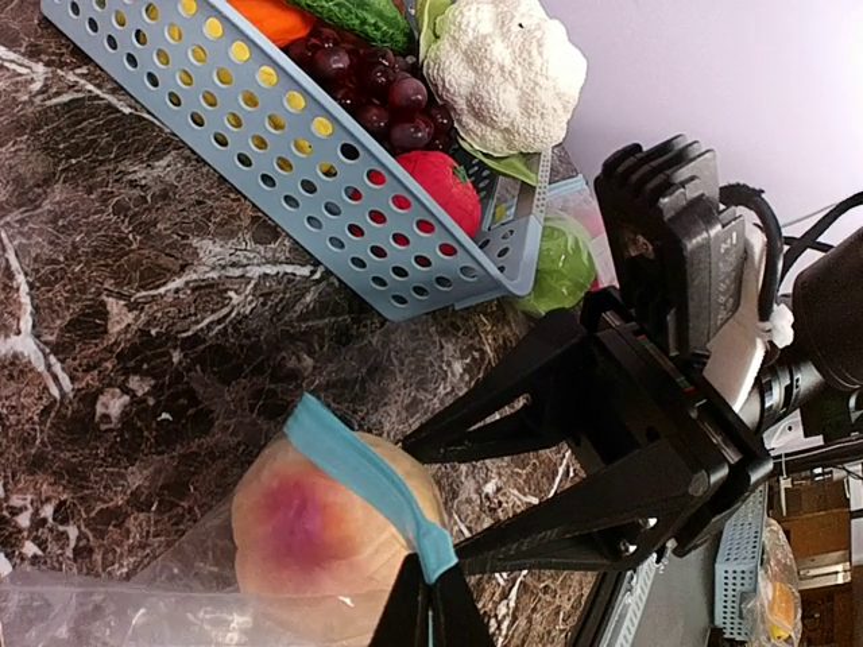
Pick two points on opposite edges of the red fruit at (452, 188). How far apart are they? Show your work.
Real span ≈ 4.6 cm
Endpoints: (417, 151), (480, 218)
Span in pixels = √((480 − 417)² + (218 − 151)²) = 92 px
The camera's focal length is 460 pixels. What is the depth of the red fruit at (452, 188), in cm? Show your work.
Distance from the camera = focal length × real span ÷ span in pixels = 460 × 4.6 ÷ 92 = 23.0 cm
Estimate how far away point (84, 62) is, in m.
0.159
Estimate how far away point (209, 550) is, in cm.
15.6
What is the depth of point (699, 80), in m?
0.500
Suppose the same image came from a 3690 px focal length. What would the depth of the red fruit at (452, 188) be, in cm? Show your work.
Distance from the camera = focal length × real span ÷ span in pixels = 3690 × 4.6 ÷ 92 = 184.5 cm
